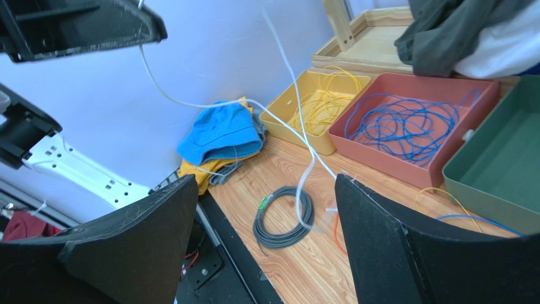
forward distance from the fingertips along the approach axis to the green tray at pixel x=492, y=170: 0.137 m
jaw tips to the black cloth at pixel x=437, y=41 forward along the approach axis: 0.281 m
lateral gap from the fingertips to the green tray: right 0.315 m
gripper lateral delta to the black cloth at pixel x=437, y=41: right 0.242 m
